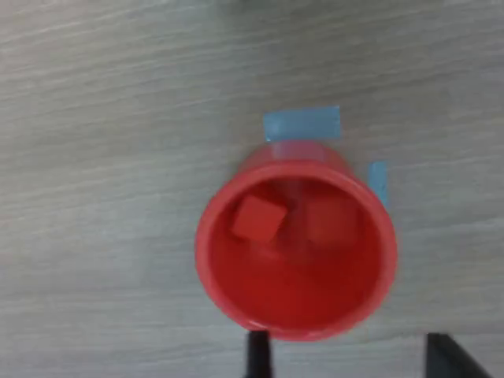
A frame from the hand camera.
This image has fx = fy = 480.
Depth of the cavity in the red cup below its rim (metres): 0.069
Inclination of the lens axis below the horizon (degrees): 69
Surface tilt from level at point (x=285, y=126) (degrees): 0
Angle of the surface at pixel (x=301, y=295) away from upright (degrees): 3
